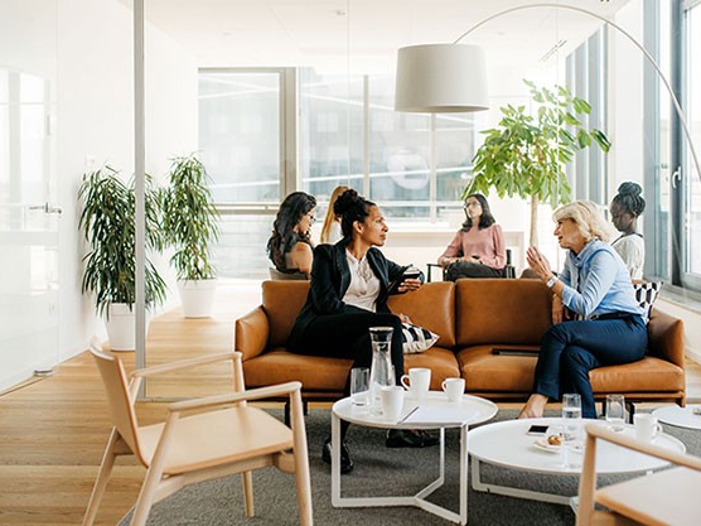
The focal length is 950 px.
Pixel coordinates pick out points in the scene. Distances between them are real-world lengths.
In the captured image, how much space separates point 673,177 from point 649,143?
0.33 m

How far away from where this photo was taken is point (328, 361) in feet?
14.9

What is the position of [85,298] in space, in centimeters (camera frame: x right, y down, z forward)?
(-197, 26, 723)

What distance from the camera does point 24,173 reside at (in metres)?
6.24

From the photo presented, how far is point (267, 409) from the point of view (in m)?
5.25

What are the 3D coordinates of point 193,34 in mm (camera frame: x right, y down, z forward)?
(-926, -1351, 5698)

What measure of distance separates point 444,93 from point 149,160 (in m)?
1.85

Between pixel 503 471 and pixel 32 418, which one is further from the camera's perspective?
pixel 32 418

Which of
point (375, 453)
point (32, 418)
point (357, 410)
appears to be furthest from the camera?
point (32, 418)

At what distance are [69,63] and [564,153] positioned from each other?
3620mm

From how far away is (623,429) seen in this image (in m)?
3.34

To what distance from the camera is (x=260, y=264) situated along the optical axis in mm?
5591

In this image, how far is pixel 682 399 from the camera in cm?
435

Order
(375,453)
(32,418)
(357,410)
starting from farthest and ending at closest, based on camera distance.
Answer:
(32,418), (375,453), (357,410)

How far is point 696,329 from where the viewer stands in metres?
5.64

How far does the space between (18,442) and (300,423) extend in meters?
2.16

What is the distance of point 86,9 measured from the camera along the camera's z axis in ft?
23.3

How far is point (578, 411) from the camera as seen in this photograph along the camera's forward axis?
3.33m

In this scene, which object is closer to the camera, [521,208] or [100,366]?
[100,366]

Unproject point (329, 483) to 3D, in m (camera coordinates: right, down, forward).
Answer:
(-0.08, 0.91, 3.93)

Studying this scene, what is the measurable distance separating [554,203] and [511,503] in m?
2.19

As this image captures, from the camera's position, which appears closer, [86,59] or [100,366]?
[100,366]

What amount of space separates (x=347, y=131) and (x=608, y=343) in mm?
2034
